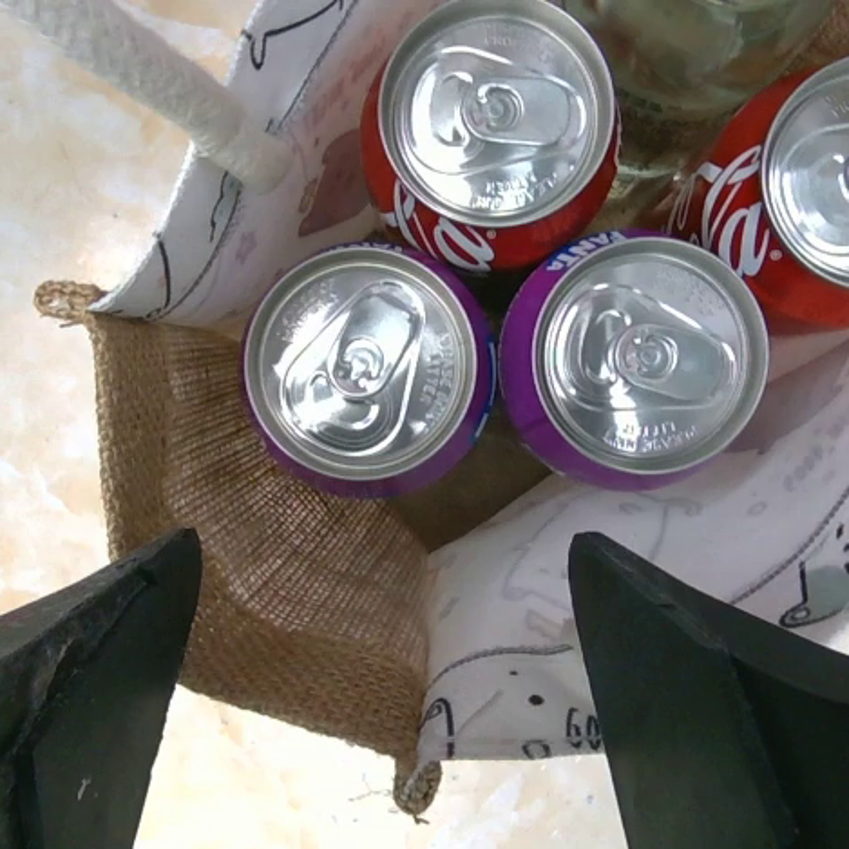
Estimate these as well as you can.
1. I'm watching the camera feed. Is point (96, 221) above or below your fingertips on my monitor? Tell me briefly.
In the photo, point (96, 221) is above the fingertips.
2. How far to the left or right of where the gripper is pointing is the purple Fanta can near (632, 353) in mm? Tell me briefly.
Estimate: 56 millimeters right.
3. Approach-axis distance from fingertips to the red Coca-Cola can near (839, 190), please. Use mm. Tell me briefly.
64 millimeters or so.
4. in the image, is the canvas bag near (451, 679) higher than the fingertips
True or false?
False.
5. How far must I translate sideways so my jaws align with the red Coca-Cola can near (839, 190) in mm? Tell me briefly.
Should be 102 millimeters right.
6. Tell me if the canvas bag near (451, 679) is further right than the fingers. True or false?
true
